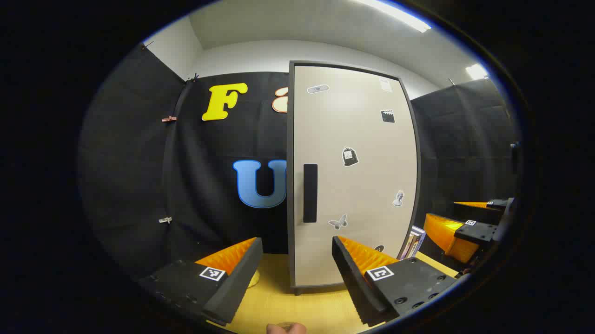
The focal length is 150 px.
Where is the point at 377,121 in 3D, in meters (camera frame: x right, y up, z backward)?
(0.222, 0.146, -0.339)

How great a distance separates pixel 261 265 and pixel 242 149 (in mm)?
753

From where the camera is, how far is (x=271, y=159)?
802 mm

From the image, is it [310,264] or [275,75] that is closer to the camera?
[310,264]

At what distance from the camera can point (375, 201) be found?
0.337 metres

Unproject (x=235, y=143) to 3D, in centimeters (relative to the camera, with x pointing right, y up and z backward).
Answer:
(-34.5, 17.2, -79.5)

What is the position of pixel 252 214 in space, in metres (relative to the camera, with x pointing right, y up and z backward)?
(-0.245, -0.291, -0.782)

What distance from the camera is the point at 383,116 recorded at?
338mm

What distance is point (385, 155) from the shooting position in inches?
13.25

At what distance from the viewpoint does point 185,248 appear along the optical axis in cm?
68.9

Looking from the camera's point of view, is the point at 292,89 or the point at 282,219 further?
the point at 282,219

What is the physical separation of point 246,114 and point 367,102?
70.2cm

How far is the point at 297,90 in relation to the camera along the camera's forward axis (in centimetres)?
35.5

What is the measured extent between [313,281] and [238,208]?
23.51 inches

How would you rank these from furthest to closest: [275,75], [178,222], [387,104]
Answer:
[275,75], [178,222], [387,104]

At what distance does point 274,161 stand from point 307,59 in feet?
3.113

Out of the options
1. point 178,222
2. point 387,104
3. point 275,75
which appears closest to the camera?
point 387,104

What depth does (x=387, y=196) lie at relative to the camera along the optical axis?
335 mm

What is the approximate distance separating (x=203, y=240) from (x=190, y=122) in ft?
2.941

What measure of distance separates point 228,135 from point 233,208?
1.586ft

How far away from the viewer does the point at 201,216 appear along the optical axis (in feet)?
2.499

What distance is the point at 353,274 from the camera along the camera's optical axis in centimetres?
7.1
